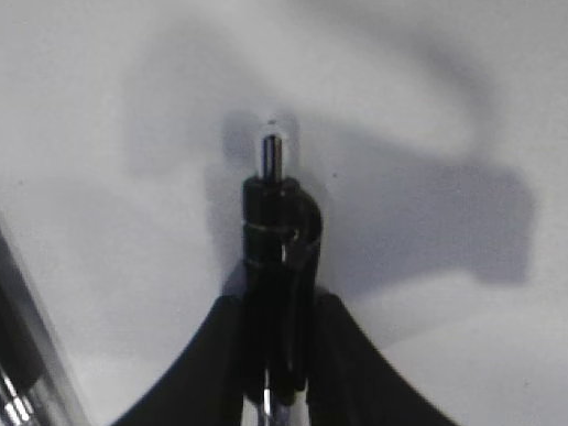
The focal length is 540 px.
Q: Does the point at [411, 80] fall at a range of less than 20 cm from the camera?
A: Yes
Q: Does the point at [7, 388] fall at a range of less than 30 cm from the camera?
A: Yes
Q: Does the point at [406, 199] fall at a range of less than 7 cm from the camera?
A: No
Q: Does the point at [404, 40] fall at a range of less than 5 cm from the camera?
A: No
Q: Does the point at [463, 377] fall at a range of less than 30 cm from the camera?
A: Yes
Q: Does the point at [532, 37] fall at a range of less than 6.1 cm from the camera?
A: No
